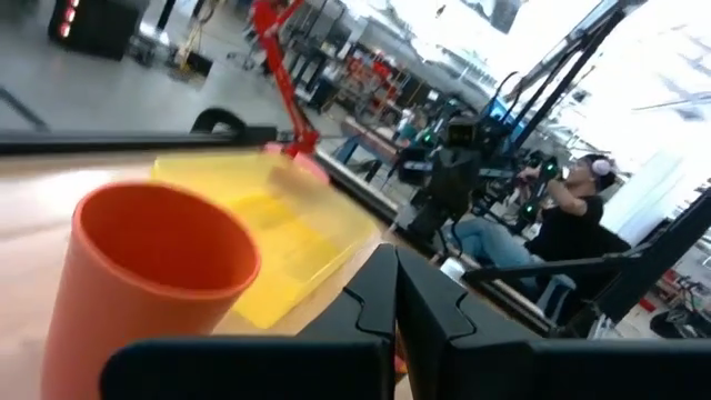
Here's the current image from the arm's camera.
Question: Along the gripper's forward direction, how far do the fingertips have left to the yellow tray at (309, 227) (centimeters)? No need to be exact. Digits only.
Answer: 40

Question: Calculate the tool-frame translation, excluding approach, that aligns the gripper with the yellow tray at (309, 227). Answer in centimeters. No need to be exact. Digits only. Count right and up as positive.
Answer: (-8, -16)

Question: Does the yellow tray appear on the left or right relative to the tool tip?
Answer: left

